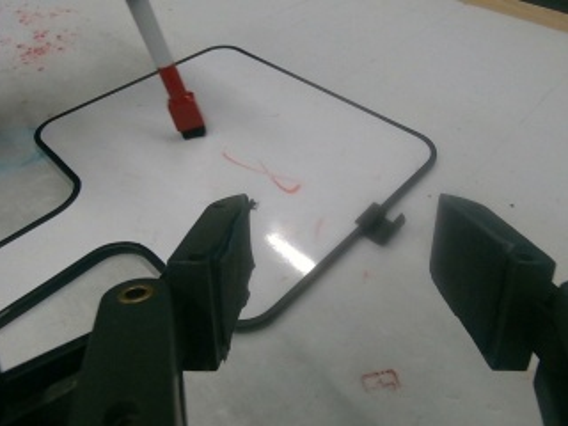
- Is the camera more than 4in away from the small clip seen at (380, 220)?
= yes
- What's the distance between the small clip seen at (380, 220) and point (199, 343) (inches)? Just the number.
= 5.0
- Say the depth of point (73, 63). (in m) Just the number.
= 0.312
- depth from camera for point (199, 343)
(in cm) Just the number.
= 8.0
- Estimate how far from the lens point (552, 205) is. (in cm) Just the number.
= 19.0
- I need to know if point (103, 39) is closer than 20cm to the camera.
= no
